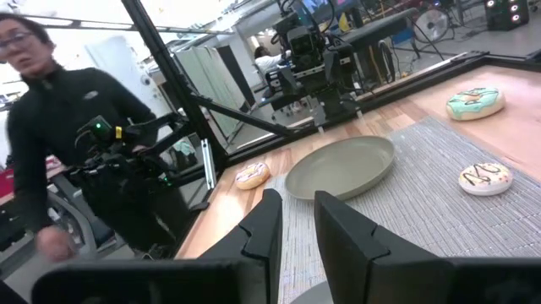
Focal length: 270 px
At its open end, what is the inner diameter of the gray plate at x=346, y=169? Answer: 186 mm
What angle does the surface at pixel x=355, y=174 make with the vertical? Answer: 88 degrees
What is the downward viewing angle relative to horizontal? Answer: 20 degrees
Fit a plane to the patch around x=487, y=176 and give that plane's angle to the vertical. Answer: 87 degrees
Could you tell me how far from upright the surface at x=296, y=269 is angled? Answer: 88 degrees
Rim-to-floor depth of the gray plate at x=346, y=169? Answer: 18 mm
